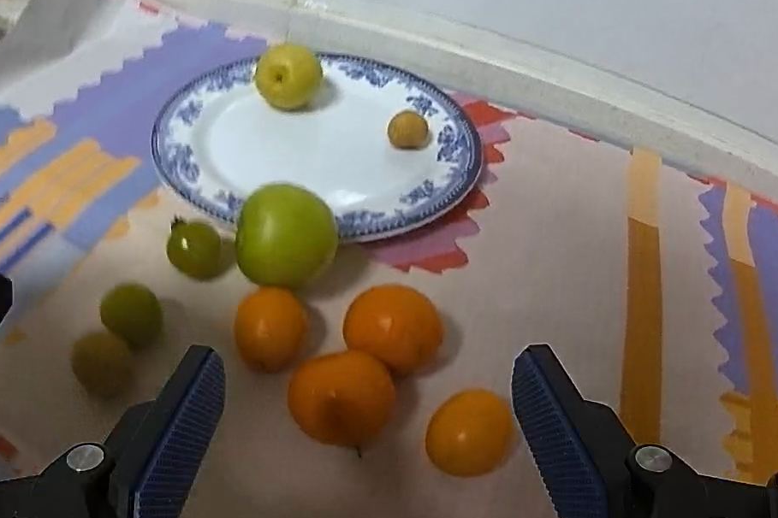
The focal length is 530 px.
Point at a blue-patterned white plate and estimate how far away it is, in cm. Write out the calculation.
Pixel: (221, 144)
Edge pixels: (157, 119), (481, 168)
Size in the image = √((481 − 157)² + (168 − 119)²) = 328 px
Actual size ≈ 21.9 cm
Depth = focal length × actual size / size in the image = 530 × 21.9 / 328 = 35.4 cm
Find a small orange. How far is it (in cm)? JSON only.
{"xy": [340, 403], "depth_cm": 18.1}
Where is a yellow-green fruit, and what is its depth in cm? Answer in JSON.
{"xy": [102, 360], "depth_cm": 18.9}
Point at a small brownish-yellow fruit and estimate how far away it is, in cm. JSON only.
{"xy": [406, 128], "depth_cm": 34.9}
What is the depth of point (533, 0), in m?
0.365
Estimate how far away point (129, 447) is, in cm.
7.6
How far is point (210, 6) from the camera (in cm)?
46.2
